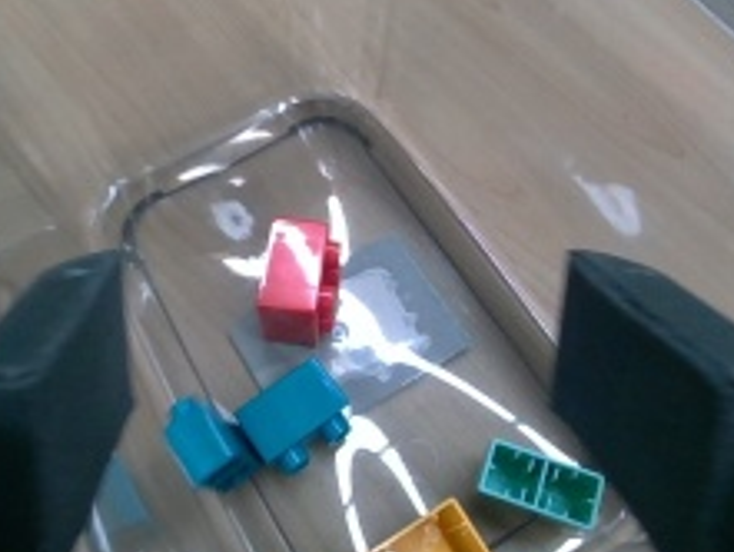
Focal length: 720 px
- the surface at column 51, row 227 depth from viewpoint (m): 0.27
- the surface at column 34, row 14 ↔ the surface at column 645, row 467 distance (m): 0.20
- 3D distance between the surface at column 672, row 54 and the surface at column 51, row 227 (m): 0.22
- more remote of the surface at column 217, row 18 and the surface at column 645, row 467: surface at column 217, row 18
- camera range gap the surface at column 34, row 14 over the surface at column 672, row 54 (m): 0.04
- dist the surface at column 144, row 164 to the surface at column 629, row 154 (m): 0.18
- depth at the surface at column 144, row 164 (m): 0.28
